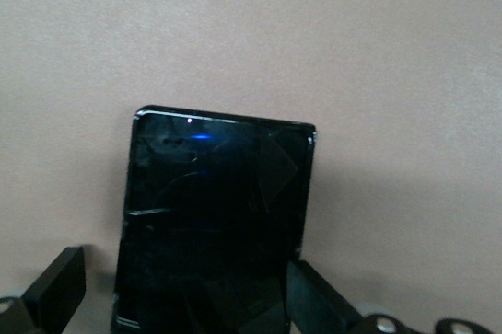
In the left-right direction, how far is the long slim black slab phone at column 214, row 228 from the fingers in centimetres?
Right by 1.0 cm.
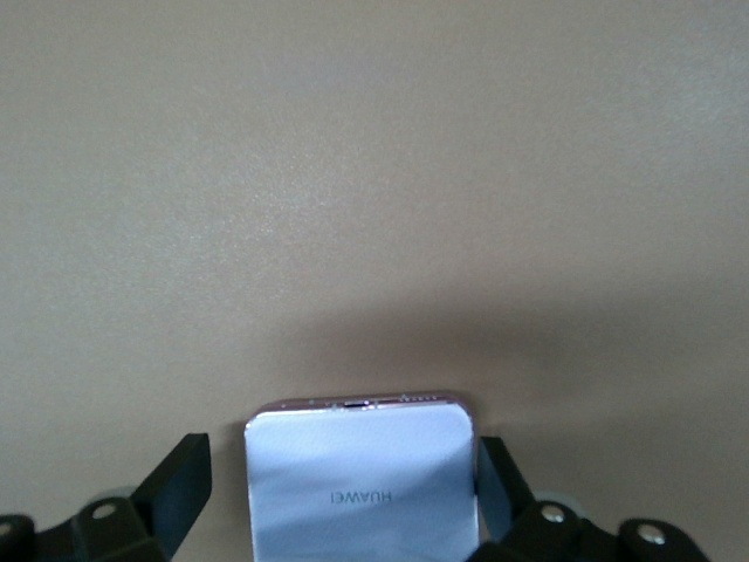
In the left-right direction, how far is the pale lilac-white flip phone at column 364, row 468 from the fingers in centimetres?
Right by 0.7 cm.
